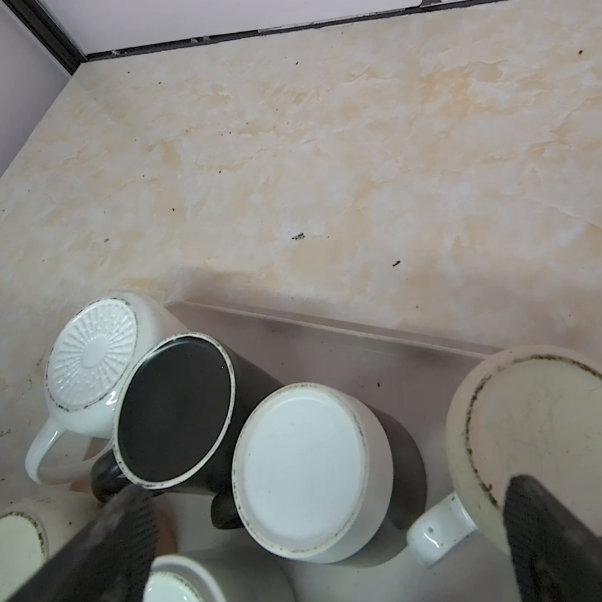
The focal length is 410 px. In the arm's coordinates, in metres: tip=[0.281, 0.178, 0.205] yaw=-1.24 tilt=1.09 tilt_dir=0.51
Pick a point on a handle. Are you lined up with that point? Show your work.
Handle: pixel (445, 523)
Going straight down, the gripper lands at: (414, 531)
Offset right in the picture ≈ 0.015 m
Offset up in the picture ≈ 0.002 m
Picture right, in the arm's axes = (cos(yaw), sin(yaw)) = (cos(-1.24), sin(-1.24)) = (0.325, -0.946)
Picture up, in the arm's axes = (-sin(yaw), cos(yaw)) = (0.946, 0.325)
Move = offset right * picture right + offset up * picture up = 0.015 * (0.325, -0.946) + 0.002 * (0.946, 0.325) = (0.007, -0.014) m
Goal = tip + move = (0.281, 0.178) + (0.007, -0.014) = (0.288, 0.164) m
Length of the move = sqrt(0.007^2 + (-0.014)^2) = 0.016 m
Lined up (within 0.02 m)? 0.016 < 0.02, so yes
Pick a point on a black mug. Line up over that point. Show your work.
Black mug: pixel (190, 395)
Going straight down, the gripper lands at: (414, 531)
Offset right in the picture ≈ -0.111 m
Offset up in the picture ≈ 0.062 m
Picture right, in the arm's axes = (cos(yaw), sin(yaw)) = (cos(-1.24), sin(-1.24)) = (0.325, -0.946)
Picture up, in the arm's axes = (-sin(yaw), cos(yaw)) = (0.946, 0.325)
Move = offset right * picture right + offset up * picture up = -0.111 * (0.325, -0.946) + 0.062 * (0.946, 0.325) = (0.023, 0.125) m
Goal = tip + move = (0.281, 0.178) + (0.023, 0.125) = (0.304, 0.303) m
Length of the move = sqrt(0.023^2 + 0.125^2) = 0.127 m
Lined up to begin with (within 0.02 m)? 0.127 >= 0.02, so no
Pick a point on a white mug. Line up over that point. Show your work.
White mug: pixel (120, 325)
Going straight down, the gripper lands at: (414, 531)
Offset right in the picture ≈ -0.180 m
Offset up in the picture ≈ 0.117 m
Picture right, in the arm's axes = (cos(yaw), sin(yaw)) = (cos(-1.24), sin(-1.24)) = (0.325, -0.946)
Picture up, in the arm's axes = (-sin(yaw), cos(yaw)) = (0.946, 0.325)
Move = offset right * picture right + offset up * picture up = -0.180 * (0.325, -0.946) + 0.117 * (0.946, 0.325) = (0.052, 0.208) m
Goal = tip + move = (0.281, 0.178) + (0.052, 0.208) = (0.333, 0.386) m
Length of the move = sqrt(0.052^2 + 0.208^2) = 0.214 m
Lined up to begin with (within 0.02 m)? 0.214 >= 0.02, so no
